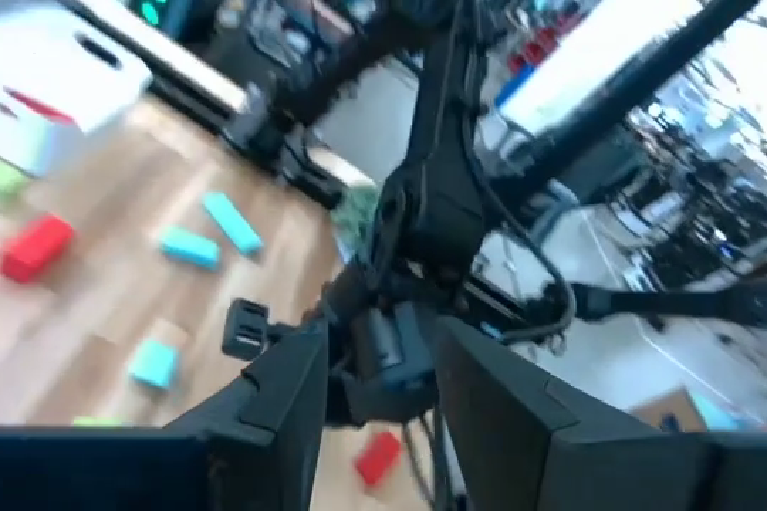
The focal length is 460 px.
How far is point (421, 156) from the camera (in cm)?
31.5
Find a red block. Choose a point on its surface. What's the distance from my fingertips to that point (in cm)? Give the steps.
Where the fingertips would meet: at (389, 340), depth ≈ 11.0 cm
Red block: at (33, 250), depth ≈ 39.0 cm
Ahead = object depth - fingertip depth = 39.0 - 11.0 = 28.0 cm
Right of the fingertips ≈ -27.8 cm
Down from the fingertips ≈ -2.7 cm
Total distance = √(ahead² + right² + down²) = √(28.0² + (-27.8)² + (-2.7)²) = 39.5 cm
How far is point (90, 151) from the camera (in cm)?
53.6
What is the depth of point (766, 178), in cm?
355.6
